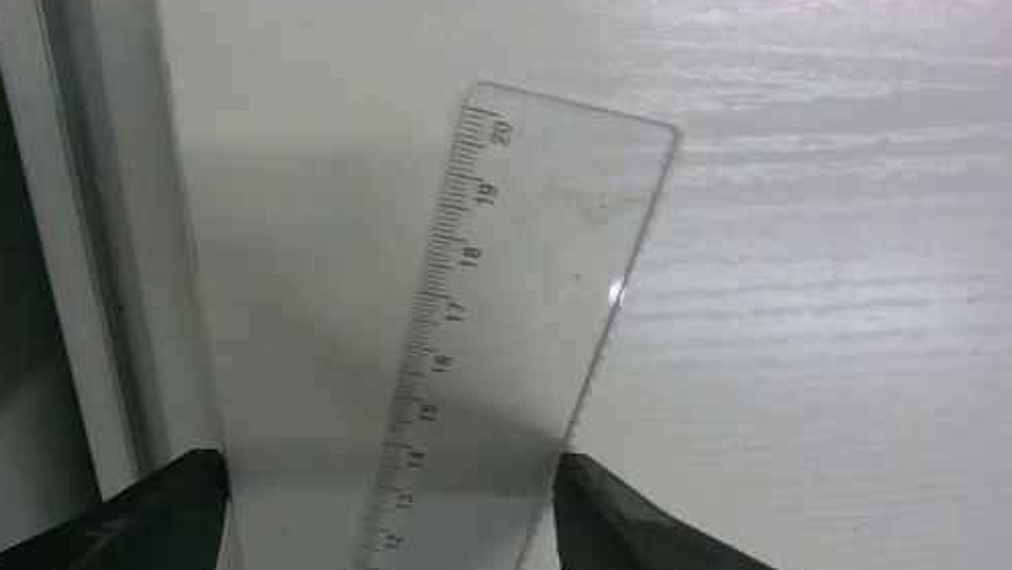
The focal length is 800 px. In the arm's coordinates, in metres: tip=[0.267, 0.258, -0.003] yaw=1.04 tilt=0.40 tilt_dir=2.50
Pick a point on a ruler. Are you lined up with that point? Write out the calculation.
Ruler: at (555, 182)
Going straight down, the gripper lands at: (386, 468)
Gap right in the image ≈ 0.028 m
Gap up in the image ≈ 0.053 m
Image right, in the arm's axes = (cos(yaw), sin(yaw)) = (cos(1.04), sin(1.04)) = (0.506, 0.862)
Image up, in the arm's axes = (-sin(yaw), cos(yaw)) = (-0.862, 0.506)
Move = gap right × image right + gap up × image up = 0.028 × (0.506, 0.862) + 0.053 × (-0.862, 0.506) = (-0.032, 0.051) m
New position = tip + move = (0.267, 0.258) + (-0.032, 0.051) = (0.235, 0.309) m
Length of the move = √((-0.032)² + 0.051²) = 0.060 m
Lined up (within 0.02 m)? 0.060 ≥ 0.02, so no
